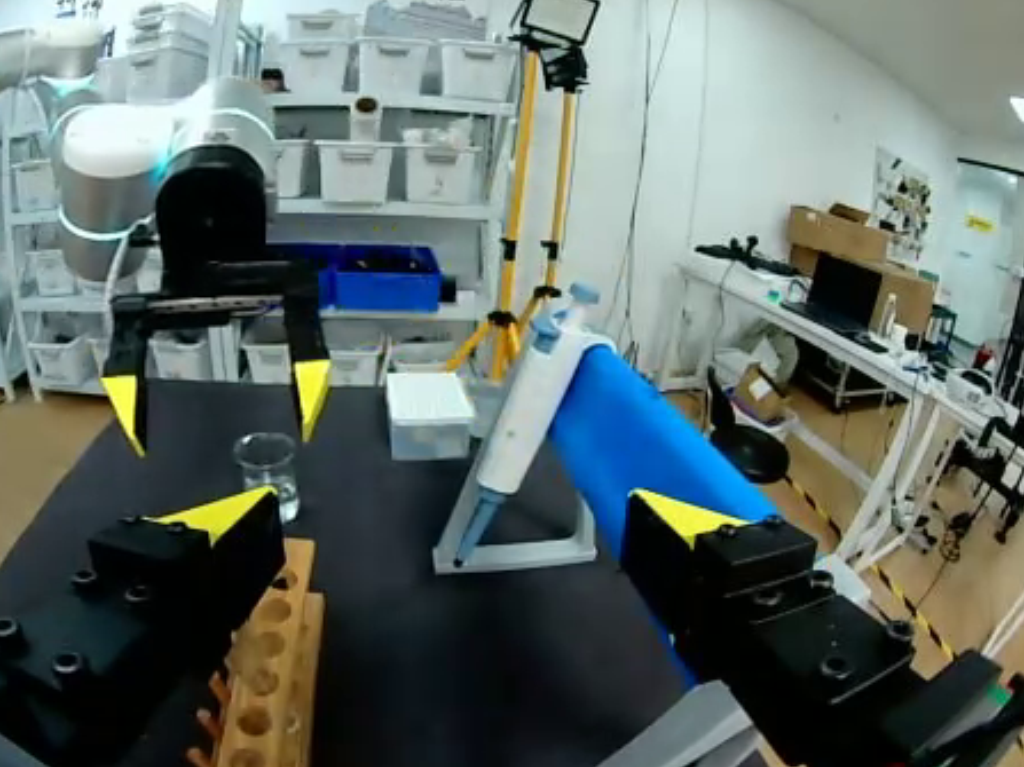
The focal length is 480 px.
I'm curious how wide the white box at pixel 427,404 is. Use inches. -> approx. 4.2 in
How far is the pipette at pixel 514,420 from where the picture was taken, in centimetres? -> approx. 29.1 cm
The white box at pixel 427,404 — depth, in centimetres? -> approx. 61.6 cm
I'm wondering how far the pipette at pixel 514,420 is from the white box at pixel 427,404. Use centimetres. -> approx. 33.5 cm
